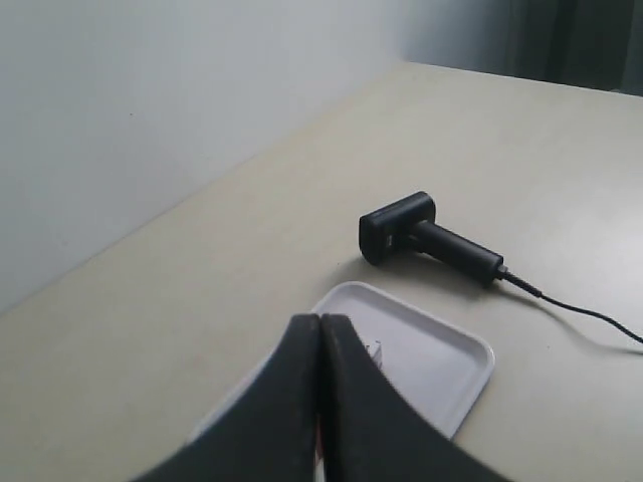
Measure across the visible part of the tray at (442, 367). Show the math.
Real size ≈ 19.6 cm
Opposite edges: (340, 284), (477, 398)
Size in the image = √((477 - 340)² + (398 - 284)²) = 178 px
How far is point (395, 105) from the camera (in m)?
0.95
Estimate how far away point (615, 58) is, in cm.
143.6
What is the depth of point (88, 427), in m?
0.49
